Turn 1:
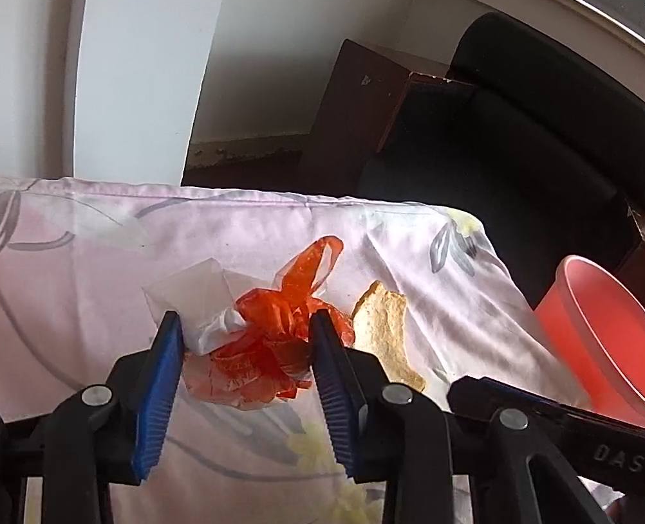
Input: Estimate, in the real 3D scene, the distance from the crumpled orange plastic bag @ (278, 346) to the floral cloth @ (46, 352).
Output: 4.6in
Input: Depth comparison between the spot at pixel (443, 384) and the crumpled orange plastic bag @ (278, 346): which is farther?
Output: the spot at pixel (443, 384)
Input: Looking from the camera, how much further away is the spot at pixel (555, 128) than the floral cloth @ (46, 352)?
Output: 32.7in
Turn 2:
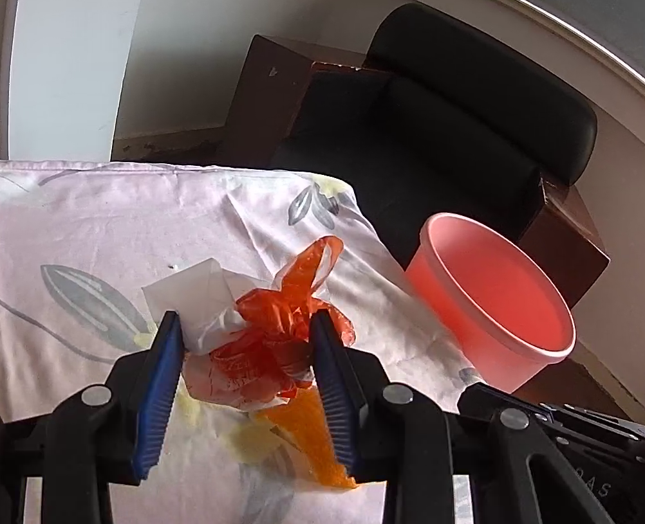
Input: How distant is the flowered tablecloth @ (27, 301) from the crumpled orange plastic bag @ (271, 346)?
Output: 7.1in
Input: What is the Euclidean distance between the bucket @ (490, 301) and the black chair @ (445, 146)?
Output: 28.5in
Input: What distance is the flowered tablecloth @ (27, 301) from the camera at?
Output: 7.6in
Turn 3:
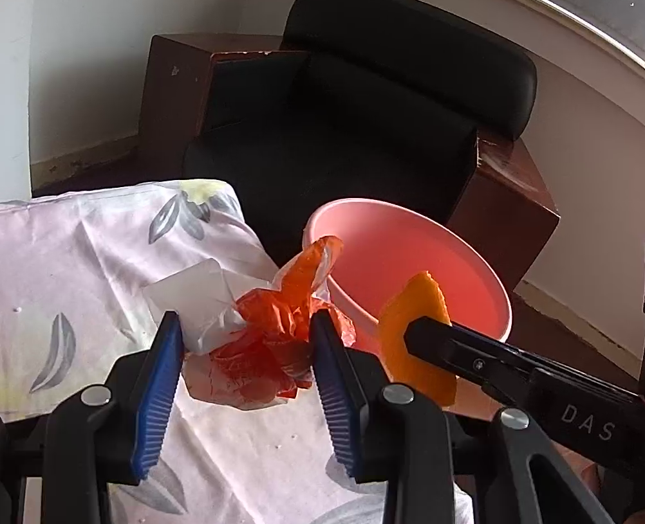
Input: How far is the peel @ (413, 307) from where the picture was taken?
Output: 7.5in
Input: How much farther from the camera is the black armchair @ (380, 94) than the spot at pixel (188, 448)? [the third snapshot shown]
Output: 33.4in
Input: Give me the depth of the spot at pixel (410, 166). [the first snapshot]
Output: 32.7in
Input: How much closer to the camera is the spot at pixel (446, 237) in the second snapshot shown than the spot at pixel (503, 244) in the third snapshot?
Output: 6.5in
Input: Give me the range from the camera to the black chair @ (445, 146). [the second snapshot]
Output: 43.7in
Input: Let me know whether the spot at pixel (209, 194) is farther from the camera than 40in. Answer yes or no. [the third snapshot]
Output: no
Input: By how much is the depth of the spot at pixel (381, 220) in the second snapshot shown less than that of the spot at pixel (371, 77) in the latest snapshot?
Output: 11.6in
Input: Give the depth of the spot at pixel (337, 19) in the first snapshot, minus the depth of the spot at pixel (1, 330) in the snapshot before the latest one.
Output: 39.2in
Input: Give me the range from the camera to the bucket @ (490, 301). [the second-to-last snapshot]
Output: 20.3in
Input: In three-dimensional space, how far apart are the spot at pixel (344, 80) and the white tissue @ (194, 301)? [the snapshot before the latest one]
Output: 36.7in
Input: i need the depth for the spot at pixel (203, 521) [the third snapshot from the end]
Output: 5.1in
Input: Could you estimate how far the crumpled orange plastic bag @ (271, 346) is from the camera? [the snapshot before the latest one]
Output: 4.6in
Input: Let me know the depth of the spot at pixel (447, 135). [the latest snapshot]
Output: 40.0in
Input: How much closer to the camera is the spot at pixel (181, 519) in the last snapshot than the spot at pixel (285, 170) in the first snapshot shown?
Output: 45.7in
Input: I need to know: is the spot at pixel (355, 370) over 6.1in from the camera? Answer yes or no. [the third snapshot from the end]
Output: no
